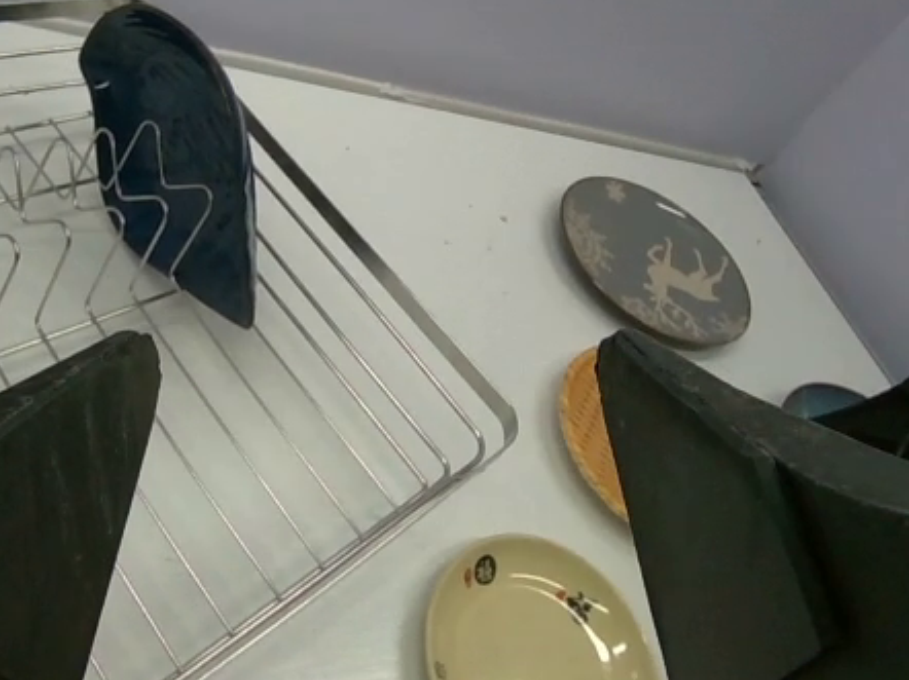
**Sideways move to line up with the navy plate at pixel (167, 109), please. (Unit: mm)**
Roughly 141mm left.

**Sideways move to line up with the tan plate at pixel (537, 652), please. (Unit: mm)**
Roughly 81mm right.

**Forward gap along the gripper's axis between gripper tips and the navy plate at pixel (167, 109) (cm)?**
About 30cm.

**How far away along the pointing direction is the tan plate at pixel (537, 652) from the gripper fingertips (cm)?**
Around 3cm to go.

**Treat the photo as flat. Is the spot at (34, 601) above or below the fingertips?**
In the photo, the spot at (34, 601) is below the fingertips.

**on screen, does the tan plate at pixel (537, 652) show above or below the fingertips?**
In the picture, the tan plate at pixel (537, 652) is below the fingertips.

